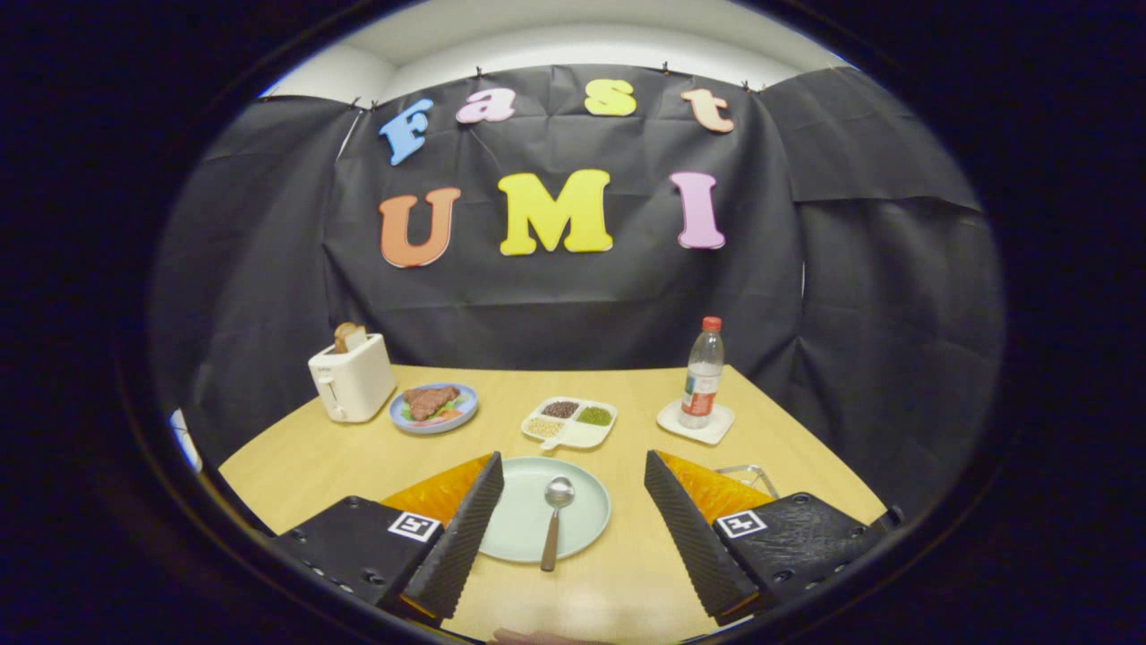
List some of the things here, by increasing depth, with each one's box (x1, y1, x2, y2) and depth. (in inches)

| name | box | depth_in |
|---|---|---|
| light green plate | [480, 457, 611, 563] | 9.8 |
| metal spoon | [541, 476, 575, 572] | 12.6 |
| white toaster | [308, 333, 397, 423] | 16.3 |
| plastic bottle | [680, 316, 724, 429] | 17.5 |
| white divided dish | [521, 397, 618, 452] | 18.4 |
| white divided dish | [657, 399, 735, 445] | 19.0 |
| cooked steak | [403, 386, 459, 421] | 19.4 |
| blue plate | [389, 383, 478, 434] | 21.1 |
| colorful foam letter | [379, 187, 461, 268] | 32.0 |
| colorful foam letter | [498, 169, 612, 255] | 33.4 |
| colorful foam letter | [670, 172, 725, 249] | 33.8 |

